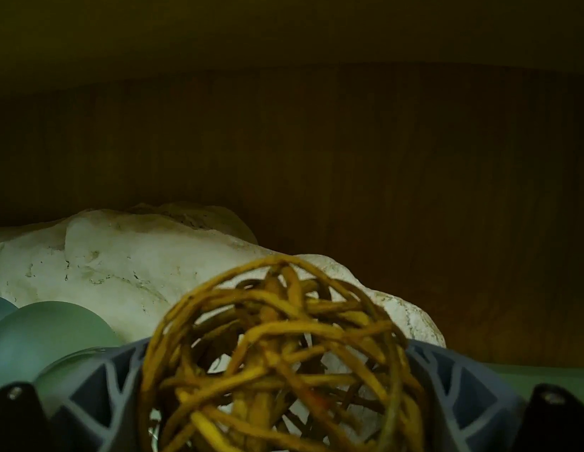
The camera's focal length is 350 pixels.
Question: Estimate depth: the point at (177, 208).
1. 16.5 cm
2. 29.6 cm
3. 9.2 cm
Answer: 2.

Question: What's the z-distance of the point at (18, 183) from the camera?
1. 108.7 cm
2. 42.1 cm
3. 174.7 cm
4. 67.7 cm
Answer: 2.

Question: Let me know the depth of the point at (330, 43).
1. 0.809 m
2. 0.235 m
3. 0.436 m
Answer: 2.

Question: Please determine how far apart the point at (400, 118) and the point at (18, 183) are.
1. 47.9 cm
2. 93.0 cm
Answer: 1.

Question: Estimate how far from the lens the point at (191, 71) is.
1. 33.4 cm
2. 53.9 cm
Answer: 1.

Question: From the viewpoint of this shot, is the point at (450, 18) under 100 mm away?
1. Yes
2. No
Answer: 2.

